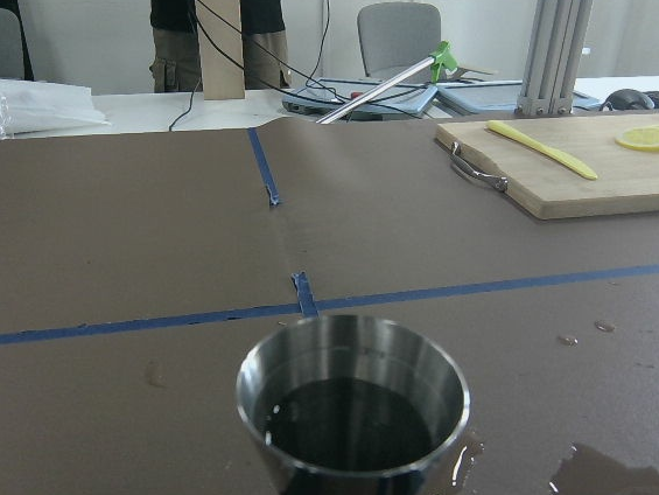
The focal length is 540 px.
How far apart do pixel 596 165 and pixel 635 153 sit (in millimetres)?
64

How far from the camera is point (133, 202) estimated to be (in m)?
0.480

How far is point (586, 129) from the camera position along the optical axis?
64.0 cm

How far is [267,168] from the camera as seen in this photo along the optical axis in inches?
21.95

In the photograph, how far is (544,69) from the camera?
0.701 metres

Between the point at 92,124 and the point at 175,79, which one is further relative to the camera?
the point at 175,79

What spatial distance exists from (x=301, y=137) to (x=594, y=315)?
1.325 feet

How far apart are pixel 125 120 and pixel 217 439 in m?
0.964

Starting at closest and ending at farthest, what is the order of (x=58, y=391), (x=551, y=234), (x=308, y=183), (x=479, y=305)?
(x=58, y=391), (x=479, y=305), (x=551, y=234), (x=308, y=183)

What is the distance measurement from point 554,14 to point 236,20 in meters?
0.708

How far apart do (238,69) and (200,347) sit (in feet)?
3.327

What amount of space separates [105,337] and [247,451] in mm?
122

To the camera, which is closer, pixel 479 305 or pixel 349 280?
pixel 479 305

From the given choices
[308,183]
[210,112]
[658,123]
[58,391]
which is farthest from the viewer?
[210,112]

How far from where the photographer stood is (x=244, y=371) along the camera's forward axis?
0.122 meters

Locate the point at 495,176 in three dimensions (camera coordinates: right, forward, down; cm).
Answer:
(15.4, 51.0, -6.6)

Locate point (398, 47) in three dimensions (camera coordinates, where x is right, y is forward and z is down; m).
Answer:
(0.278, 2.205, -0.810)

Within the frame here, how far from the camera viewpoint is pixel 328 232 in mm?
433

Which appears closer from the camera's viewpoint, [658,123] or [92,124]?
[658,123]

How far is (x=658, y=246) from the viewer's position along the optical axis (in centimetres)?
41.9

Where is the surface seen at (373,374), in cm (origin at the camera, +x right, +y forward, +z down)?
(1.1, 13.9, 3.2)

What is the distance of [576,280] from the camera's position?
375mm

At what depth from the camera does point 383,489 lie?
11.0 cm
